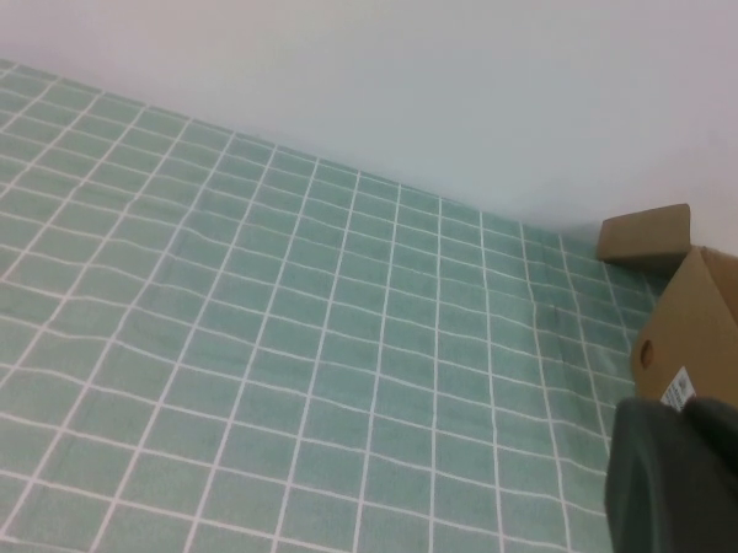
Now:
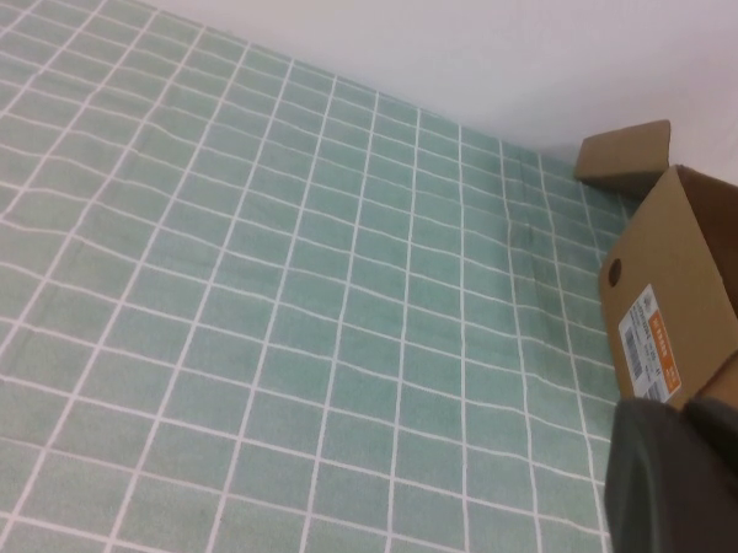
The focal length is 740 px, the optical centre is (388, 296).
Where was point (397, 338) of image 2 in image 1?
[429, 427]
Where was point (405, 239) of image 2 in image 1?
[432, 326]
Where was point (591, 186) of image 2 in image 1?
[613, 264]
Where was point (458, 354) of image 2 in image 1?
[490, 441]
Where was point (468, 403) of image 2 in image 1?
[502, 492]
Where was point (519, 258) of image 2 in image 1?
[546, 340]
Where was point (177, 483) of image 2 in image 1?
out of view
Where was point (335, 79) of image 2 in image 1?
[358, 174]
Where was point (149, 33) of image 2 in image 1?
[182, 142]
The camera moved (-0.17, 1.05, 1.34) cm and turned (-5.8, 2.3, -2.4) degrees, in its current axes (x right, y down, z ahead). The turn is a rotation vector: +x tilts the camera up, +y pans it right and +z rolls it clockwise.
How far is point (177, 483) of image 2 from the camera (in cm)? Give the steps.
Same point in image 1: out of view, so can't triangulate
Depth ≈ 40.4 cm
